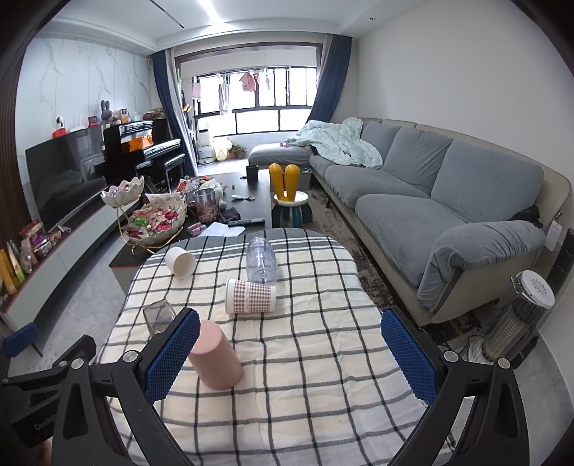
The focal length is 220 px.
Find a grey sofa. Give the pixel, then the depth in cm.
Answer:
[448,200], 109.7 cm

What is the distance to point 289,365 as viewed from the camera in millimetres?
326

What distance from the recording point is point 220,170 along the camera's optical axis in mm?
3491

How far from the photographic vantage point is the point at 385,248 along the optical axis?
92.1cm

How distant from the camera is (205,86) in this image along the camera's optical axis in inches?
130.56

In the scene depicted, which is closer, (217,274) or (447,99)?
(217,274)

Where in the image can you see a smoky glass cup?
[160,315]

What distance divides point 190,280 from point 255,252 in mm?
182

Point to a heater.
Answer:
(517, 319)

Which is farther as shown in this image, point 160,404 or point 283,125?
point 283,125

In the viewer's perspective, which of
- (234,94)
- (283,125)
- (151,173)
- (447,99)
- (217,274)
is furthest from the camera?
(283,125)

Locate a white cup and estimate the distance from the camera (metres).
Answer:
(180, 262), 0.481 metres

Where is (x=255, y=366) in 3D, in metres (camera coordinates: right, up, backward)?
(-0.057, -0.197, -0.323)

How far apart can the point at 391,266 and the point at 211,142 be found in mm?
4586

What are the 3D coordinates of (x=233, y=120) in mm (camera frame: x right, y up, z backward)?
(-1231, 2738, -4124)

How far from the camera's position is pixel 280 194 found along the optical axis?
1530 millimetres

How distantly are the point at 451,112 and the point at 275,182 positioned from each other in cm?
155.5

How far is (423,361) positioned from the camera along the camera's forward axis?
63mm

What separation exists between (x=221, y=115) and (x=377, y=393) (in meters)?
4.771

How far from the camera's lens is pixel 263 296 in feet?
1.304

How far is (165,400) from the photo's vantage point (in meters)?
0.248

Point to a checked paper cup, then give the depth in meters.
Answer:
(249, 296), 0.392 meters

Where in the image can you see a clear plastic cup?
[261, 260]
